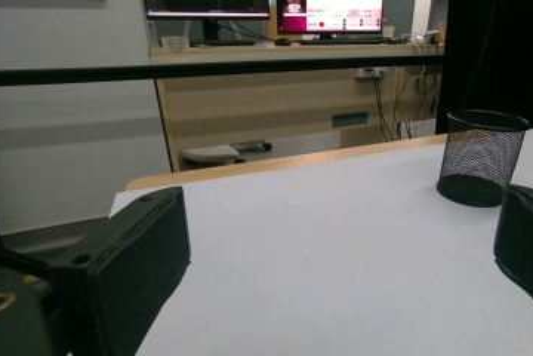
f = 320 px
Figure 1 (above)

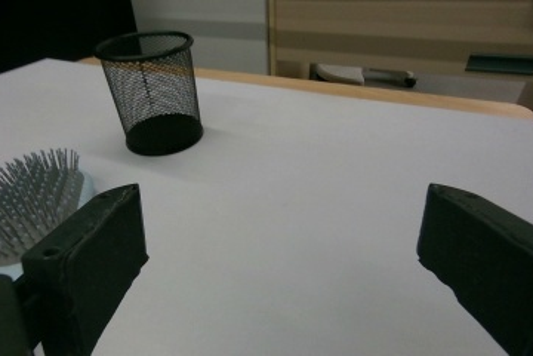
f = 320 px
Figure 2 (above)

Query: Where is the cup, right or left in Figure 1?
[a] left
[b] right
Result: b
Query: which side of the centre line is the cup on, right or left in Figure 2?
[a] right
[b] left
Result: b
